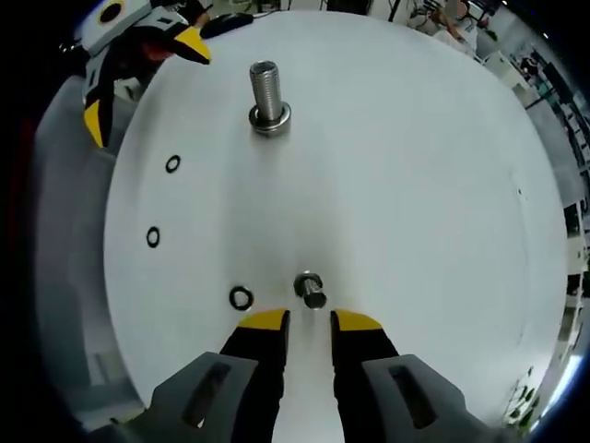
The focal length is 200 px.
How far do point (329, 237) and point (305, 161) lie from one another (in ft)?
0.214

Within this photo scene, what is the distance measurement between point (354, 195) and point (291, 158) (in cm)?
5.9

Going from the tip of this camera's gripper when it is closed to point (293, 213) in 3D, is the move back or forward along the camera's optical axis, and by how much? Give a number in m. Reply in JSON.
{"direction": "forward", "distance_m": 0.021}

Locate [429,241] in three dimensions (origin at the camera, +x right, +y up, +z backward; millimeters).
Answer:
(111, -13, -144)

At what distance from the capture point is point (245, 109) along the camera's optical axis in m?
0.165

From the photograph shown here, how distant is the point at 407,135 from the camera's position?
163mm

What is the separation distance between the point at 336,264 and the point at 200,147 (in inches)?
6.28

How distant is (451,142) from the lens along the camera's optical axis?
0.165m

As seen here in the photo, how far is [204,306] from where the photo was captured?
0.435 ft

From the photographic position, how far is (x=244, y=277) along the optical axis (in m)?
0.138

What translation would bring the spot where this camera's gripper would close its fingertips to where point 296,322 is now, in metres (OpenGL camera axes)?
(-0.008, -0.009, -0.007)

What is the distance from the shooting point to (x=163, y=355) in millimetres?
121

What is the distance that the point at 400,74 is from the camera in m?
0.185

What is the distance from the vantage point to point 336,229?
14.5 centimetres

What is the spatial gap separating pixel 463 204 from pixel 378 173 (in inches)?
4.13

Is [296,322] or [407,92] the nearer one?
[296,322]

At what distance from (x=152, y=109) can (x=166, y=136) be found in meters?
0.081

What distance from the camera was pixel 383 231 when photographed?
0.145 meters

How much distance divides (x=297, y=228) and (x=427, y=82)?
11.43 inches

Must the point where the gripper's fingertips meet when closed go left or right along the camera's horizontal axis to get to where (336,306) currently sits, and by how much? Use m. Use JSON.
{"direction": "right", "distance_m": 0.022}

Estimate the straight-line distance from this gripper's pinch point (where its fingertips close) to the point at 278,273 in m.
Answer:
0.036

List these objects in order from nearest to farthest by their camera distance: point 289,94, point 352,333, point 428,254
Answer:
point 352,333, point 428,254, point 289,94

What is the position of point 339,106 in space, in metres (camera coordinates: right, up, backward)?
(0.038, 0.119, -0.167)

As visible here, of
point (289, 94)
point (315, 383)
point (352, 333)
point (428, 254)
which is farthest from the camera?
point (289, 94)

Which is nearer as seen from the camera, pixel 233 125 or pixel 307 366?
pixel 307 366

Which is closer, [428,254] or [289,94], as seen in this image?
[428,254]

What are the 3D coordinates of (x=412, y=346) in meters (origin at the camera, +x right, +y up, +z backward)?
(0.097, -0.105, -0.127)
